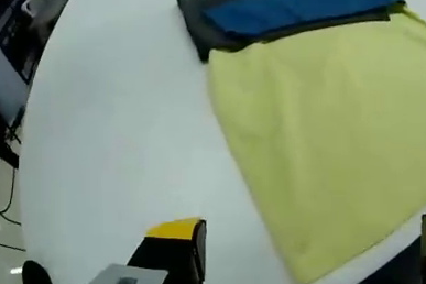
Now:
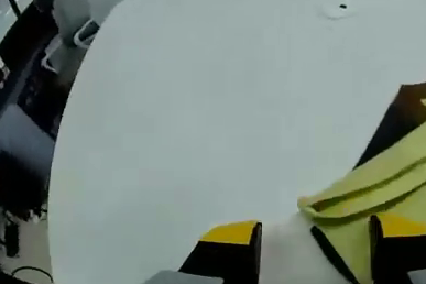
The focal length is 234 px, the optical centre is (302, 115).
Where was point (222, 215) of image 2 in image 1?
[153, 12]
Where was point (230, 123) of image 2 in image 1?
out of view
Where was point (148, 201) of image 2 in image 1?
[119, 17]
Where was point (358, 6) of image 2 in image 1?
out of view
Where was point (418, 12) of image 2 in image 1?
out of view
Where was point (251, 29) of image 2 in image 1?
out of view
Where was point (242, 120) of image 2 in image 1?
out of view
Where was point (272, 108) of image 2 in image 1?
out of view
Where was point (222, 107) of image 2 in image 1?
out of view
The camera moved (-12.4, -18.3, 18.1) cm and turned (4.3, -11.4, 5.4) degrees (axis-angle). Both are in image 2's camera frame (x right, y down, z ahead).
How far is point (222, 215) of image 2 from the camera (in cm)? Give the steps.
Match in image 1: (153, 12)
Lens distortion: too large to triangulate
Estimated depth ≈ 14.6 cm
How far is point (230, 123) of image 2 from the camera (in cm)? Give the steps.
Match in image 1: out of view, so can't triangulate
Estimated depth ≈ 19.1 cm
